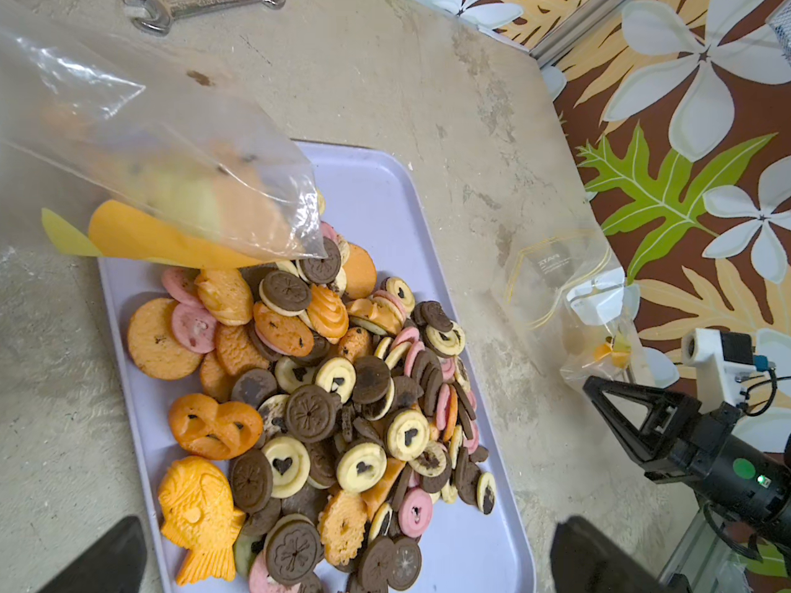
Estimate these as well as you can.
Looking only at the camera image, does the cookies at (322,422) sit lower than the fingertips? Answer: no
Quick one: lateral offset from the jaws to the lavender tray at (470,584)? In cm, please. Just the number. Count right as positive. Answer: +8.9
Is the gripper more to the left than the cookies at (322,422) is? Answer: no
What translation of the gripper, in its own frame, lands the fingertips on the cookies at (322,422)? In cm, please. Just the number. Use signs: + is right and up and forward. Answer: -1.7, -7.4, +12.2
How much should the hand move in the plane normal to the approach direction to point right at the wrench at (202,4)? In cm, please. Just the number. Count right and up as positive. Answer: -11.6, +13.8
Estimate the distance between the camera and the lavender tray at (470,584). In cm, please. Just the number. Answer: 31.7
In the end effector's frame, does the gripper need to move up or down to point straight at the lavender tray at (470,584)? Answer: down
